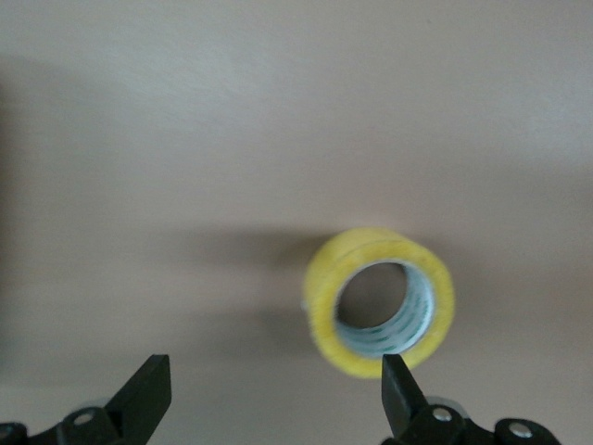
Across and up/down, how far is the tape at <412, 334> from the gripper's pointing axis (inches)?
right 3.9 in and down 1.3 in
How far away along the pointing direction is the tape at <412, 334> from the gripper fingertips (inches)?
approximately 4.5 in
